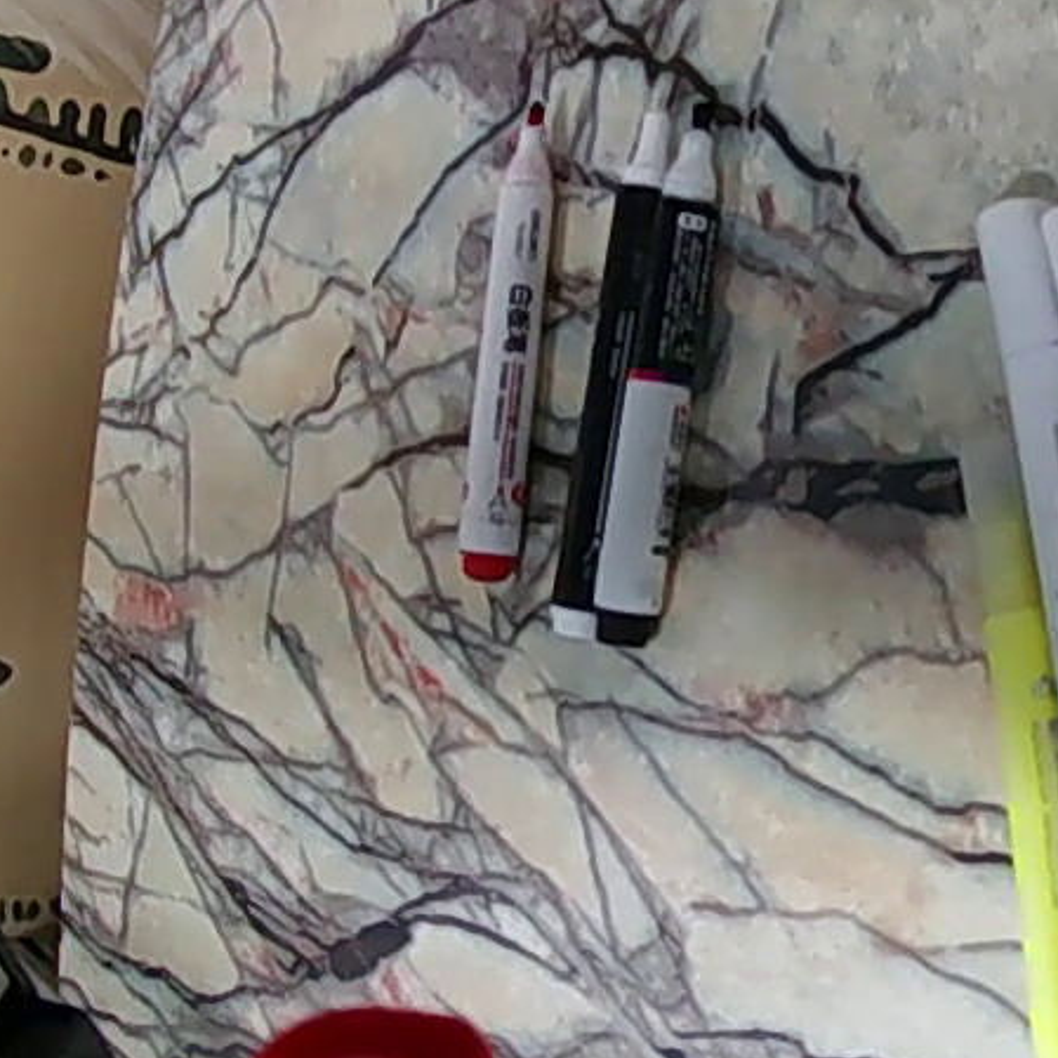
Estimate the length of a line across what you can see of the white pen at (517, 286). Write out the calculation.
True span: about 13.0 cm
Opposite edges: (484, 580), (539, 105)
Apparent span = sqrt((539 - 484)^2 + (580 - 105)^2) = 478 px
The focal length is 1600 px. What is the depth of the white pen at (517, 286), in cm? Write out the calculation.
Distance from the camera = focal length * true span / apparent span = 1600 * 13.0 / 478 = 43.5 cm
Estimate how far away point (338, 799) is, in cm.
47.8
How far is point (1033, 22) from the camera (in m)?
0.324
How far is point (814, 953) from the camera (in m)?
0.331
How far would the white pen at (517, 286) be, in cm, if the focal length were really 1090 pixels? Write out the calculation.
Distance from the camera = focal length * true span / apparent span = 1090 * 13.0 / 478 = 29.6 cm
